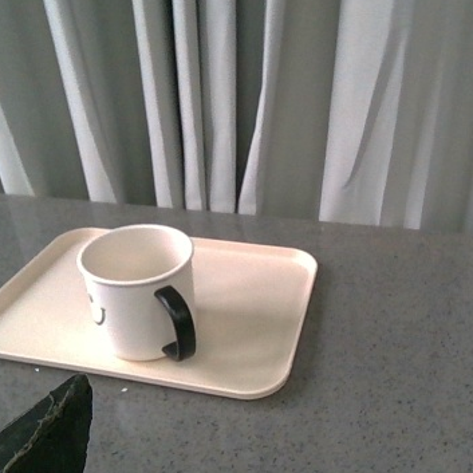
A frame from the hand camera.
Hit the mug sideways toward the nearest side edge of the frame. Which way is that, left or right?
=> left
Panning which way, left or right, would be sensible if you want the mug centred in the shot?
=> left
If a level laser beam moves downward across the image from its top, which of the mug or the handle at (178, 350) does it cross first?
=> the mug
